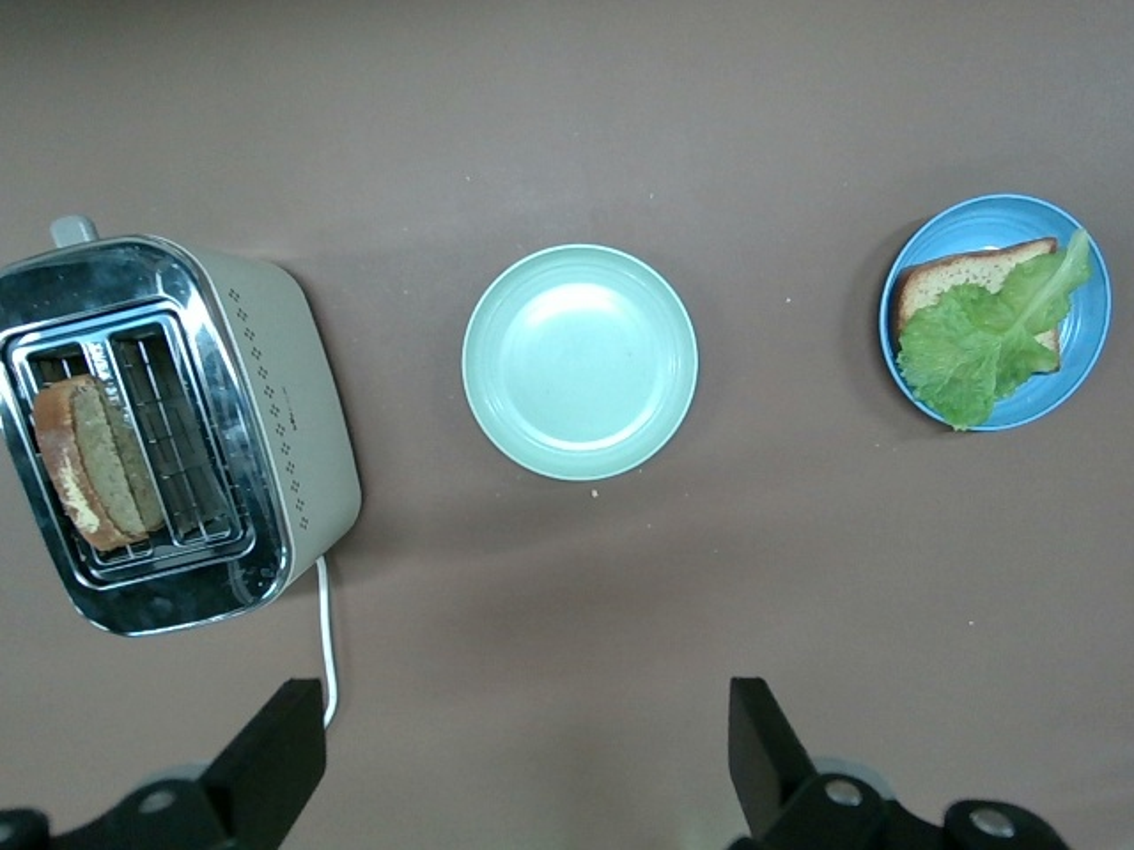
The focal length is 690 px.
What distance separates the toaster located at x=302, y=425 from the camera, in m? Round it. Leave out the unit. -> 0.50
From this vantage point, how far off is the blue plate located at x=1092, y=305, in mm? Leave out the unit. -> 585
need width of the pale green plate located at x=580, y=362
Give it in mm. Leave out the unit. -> 199
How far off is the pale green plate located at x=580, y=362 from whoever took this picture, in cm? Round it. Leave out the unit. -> 59
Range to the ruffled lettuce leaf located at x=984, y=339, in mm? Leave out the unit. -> 559
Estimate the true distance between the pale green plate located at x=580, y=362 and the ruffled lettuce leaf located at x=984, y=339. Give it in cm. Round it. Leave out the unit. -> 33
